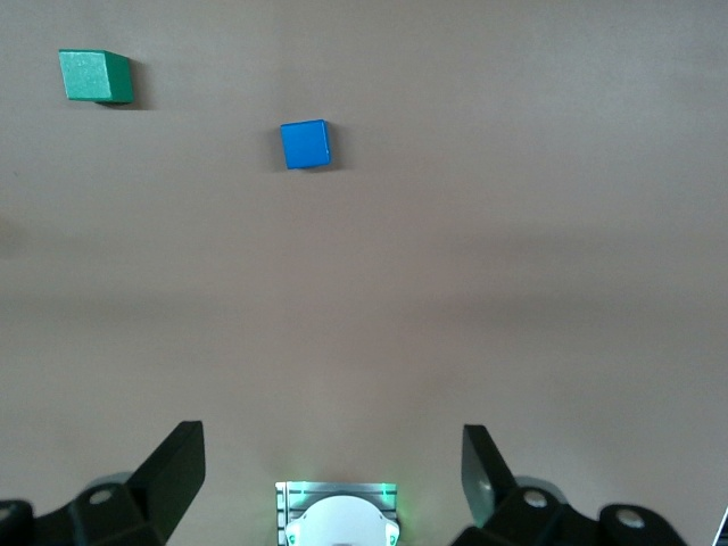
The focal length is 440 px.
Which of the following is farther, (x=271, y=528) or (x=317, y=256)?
(x=271, y=528)

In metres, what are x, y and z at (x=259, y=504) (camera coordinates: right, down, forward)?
(-0.176, 0.377, 0.718)

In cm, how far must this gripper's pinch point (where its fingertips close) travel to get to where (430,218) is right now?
44.3

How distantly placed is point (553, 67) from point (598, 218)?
20.3 centimetres

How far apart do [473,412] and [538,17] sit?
1.762 ft

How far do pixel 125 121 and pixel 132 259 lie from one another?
0.575 feet

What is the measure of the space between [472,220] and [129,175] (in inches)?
17.33

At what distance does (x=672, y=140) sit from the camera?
1.817 feet

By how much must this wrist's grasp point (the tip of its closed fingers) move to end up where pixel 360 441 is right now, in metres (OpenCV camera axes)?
(0.000, 0.200, 0.519)

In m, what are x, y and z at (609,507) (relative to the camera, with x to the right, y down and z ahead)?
(0.055, 0.053, 0.099)

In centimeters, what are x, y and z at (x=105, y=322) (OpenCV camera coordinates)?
(-36.4, 6.6, 60.7)

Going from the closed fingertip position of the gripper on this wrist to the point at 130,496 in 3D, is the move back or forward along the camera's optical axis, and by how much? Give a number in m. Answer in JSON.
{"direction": "back", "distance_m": 0.053}

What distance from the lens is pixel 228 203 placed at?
0.561 meters

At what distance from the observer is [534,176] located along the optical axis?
1.846 feet

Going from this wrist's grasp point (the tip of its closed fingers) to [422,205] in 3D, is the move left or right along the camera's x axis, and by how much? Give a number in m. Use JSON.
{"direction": "right", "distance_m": 0.083}

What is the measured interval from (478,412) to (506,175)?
35.6 centimetres

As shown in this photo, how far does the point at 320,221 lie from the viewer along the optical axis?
572 mm

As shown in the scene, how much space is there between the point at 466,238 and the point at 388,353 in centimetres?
19.8

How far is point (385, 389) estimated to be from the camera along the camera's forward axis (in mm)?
655

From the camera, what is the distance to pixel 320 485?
709mm

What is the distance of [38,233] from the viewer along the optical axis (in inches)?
22.25

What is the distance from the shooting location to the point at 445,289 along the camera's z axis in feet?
1.994

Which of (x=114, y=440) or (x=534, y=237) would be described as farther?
(x=114, y=440)

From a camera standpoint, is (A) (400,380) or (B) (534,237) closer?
(B) (534,237)

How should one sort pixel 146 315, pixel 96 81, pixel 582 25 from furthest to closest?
pixel 146 315, pixel 582 25, pixel 96 81

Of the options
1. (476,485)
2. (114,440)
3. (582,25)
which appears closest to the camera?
(476,485)

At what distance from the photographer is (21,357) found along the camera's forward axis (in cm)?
62.0
